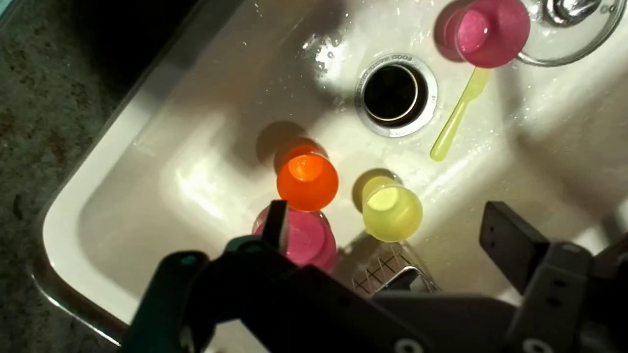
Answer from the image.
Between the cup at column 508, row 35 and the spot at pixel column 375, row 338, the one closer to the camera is the spot at pixel column 375, row 338.
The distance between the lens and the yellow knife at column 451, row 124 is 506 mm.
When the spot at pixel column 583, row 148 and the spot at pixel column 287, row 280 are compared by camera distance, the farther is the spot at pixel column 583, row 148.
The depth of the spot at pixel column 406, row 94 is 496 mm.
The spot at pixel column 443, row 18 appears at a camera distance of 458 mm.
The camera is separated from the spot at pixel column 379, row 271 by 500 mm.
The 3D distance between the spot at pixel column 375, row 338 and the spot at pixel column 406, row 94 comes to 463 mm.
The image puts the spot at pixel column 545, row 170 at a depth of 529 mm.
